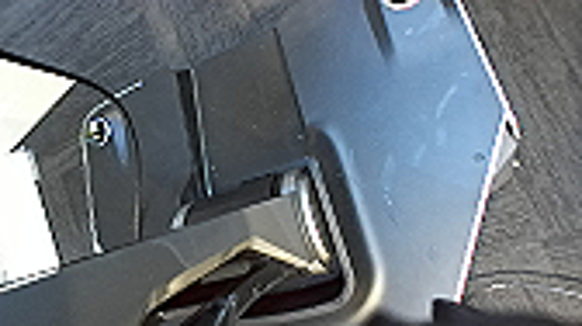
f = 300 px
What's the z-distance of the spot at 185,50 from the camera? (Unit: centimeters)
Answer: It's 79.7 cm away.
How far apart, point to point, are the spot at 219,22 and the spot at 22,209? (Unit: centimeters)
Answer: I get 75.8 cm.
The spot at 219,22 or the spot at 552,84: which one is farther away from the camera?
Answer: The spot at 219,22 is farther.
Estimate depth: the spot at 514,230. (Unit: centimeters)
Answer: It's 55.9 cm away.
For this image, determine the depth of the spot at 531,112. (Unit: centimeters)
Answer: Looks like 54.7 cm.
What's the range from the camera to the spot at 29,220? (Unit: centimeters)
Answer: I'd say 84.7 cm.
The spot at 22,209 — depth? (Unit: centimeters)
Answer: The camera is 84.6 cm from the spot at 22,209.
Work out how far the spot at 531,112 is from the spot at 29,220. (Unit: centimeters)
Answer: I'd say 123.2 cm.
